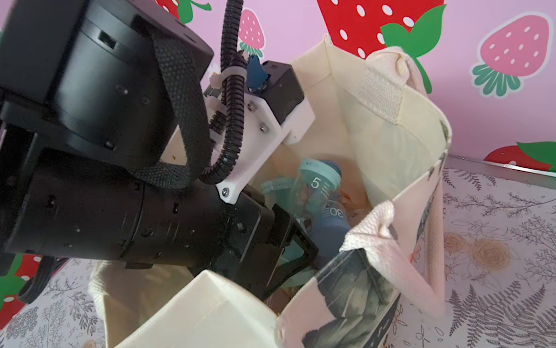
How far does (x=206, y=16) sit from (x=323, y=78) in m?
0.447

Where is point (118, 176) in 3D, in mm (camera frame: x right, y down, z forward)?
(-73, 1, 148)

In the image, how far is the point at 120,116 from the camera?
120 mm

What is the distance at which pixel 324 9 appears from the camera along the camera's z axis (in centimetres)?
48.3

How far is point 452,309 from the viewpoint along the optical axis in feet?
1.121

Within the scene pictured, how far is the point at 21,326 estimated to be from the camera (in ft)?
1.784

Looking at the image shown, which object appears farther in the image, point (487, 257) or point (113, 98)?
point (487, 257)

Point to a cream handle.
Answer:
[429, 263]

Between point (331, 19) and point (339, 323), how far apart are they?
0.425 meters

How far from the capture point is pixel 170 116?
135 millimetres

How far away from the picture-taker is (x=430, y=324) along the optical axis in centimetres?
33.9

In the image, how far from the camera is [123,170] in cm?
15.0

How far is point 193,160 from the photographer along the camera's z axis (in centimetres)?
14.4

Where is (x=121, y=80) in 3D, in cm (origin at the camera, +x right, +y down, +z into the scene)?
(-5.5, -3.0, 11.6)

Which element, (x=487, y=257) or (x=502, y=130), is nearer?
(x=487, y=257)

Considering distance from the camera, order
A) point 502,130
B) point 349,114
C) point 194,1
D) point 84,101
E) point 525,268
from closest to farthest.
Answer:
point 84,101, point 349,114, point 525,268, point 502,130, point 194,1

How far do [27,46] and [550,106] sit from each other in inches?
19.25

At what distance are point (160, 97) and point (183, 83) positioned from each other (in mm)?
11
